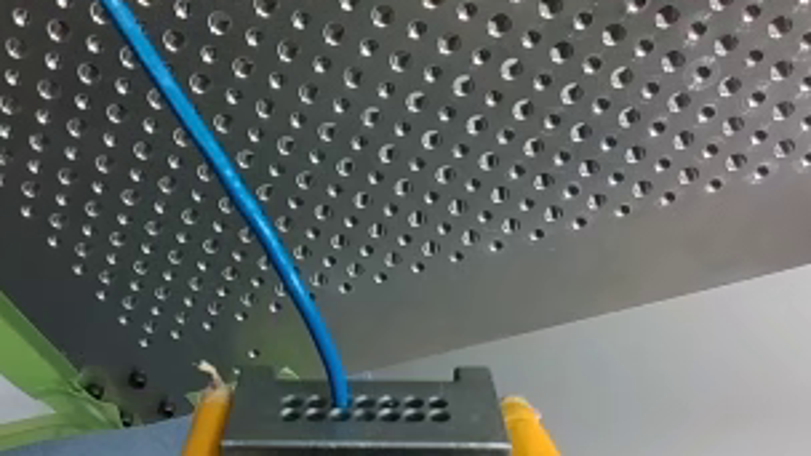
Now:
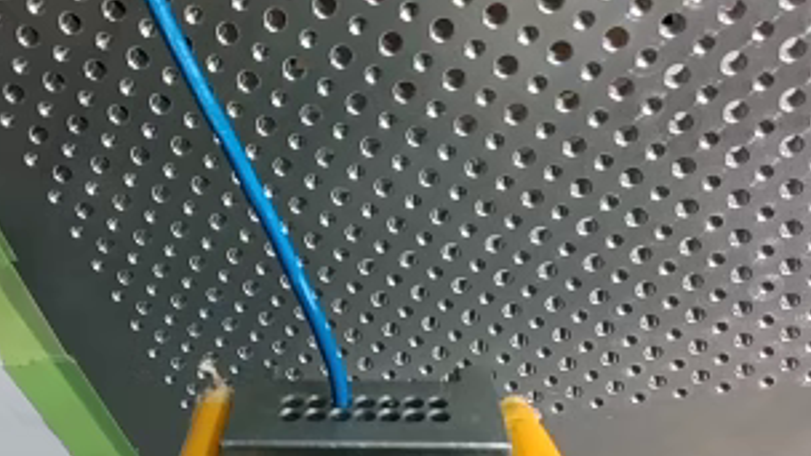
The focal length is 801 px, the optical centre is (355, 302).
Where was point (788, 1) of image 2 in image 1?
out of view
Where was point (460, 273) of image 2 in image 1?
[369, 102]
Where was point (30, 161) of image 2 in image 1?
out of view
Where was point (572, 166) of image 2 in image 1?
out of view
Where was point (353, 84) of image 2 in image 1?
out of view
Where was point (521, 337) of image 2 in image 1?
[447, 170]
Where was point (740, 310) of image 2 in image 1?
[677, 106]
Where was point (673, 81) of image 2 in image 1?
out of view
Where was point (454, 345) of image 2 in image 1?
[377, 188]
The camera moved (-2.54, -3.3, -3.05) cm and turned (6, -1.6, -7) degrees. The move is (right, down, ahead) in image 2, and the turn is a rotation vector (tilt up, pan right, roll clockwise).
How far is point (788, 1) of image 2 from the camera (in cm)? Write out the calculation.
Match in image 1: out of view, so can't triangulate
Depth ≈ 28.2 cm
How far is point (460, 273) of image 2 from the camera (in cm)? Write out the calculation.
Match in image 1: (369, 102)
Lens distortion: small
Without the rotation = (369, 102) rotated by (-6, 1.6, 7) degrees = (410, 193)
Shift in y = 193 - 273 = -80 px
Pixels from centre = 193 - 302 = -109 px
Depth = (focal length * move down - pixels from centre * move ahead) / shift = (801 * (-3.3) - (-109) * (-3.05)) / (-80) = (-2643.3 - 332.45) / (-80) = -2975.75 / (-80) = 37.2 cm
